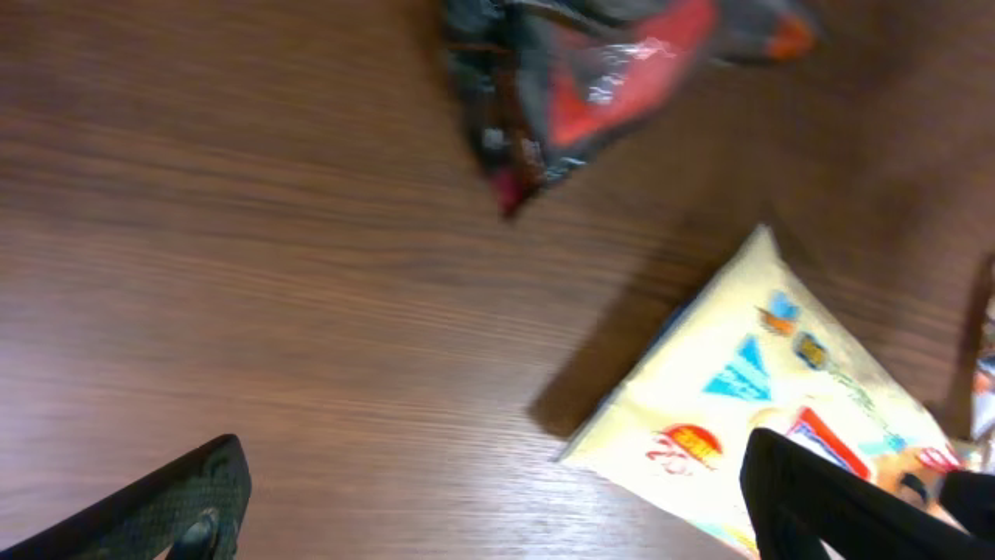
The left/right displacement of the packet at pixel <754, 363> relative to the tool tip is 4.3 inches to the right.
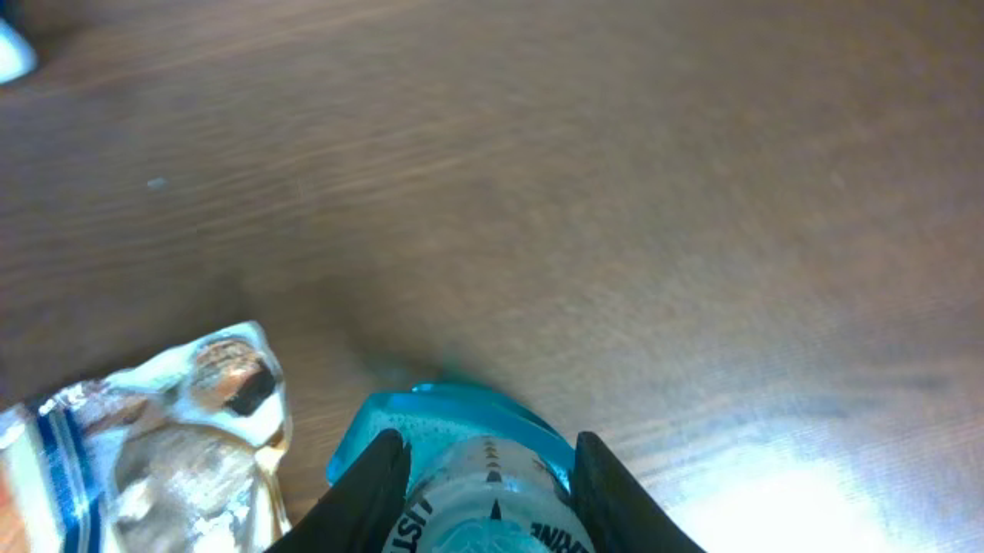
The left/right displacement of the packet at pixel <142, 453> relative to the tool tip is 5.7 inches to the left.
